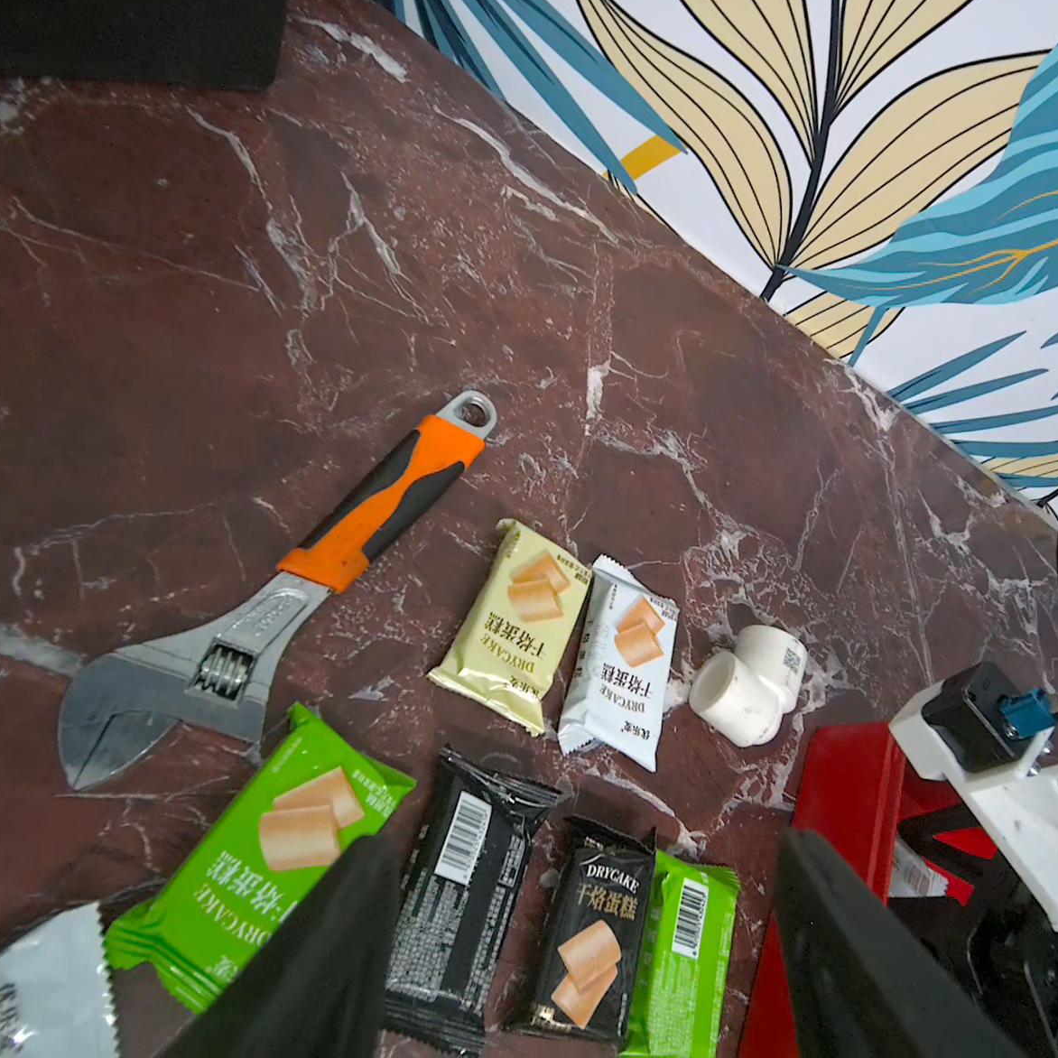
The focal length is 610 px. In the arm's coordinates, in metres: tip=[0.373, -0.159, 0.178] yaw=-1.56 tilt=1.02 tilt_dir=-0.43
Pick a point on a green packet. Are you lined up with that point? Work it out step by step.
Green packet: at (324, 796)
Spot straight below the gripper: (338, 824)
Gap right in the picture ≈ -0.007 m
Gap up in the picture ≈ 0.009 m
Picture right, in the arm's axes = (cos(yaw), sin(yaw)) = (cos(-1.56), sin(-1.56)) = (0.011, -1.000)
Picture up, in the arm's axes = (-sin(yaw), cos(yaw)) = (1.000, 0.011)
Move = gap right × picture right + gap up × picture up = -0.007 × (0.011, -1.000) + 0.009 × (1.000, 0.011) = (0.009, 0.007) m
Goal = tip + move = (0.373, -0.159) + (0.009, 0.007) = (0.382, -0.152) m
Length of the move = √(0.009² + 0.007²) = 0.011 m
Lined up (within 0.02 m)? 0.011 < 0.02, so yes
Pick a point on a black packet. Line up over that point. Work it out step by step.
Black packet: at (589, 961)
Spot straight below the gripper: (338, 824)
Gap right in the picture ≈ 0.099 m
Gap up in the picture ≈ -0.047 m
Picture right, in the arm's axes = (cos(yaw), sin(yaw)) = (cos(-1.56), sin(-1.56)) = (0.011, -1.000)
Picture up, in the arm's axes = (-sin(yaw), cos(yaw)) = (1.000, 0.011)
Move = gap right × picture right + gap up × picture up = 0.099 × (0.011, -1.000) + (-0.047) × (1.000, 0.011) = (-0.046, -0.100) m
Goal = tip + move = (0.373, -0.159) + (-0.046, -0.100) = (0.327, -0.259) m
Length of the move = √((-0.046)² + (-0.100)²) = 0.110 m
Lined up before the move (within 0.02 m)? 0.110 ≥ 0.02, so no
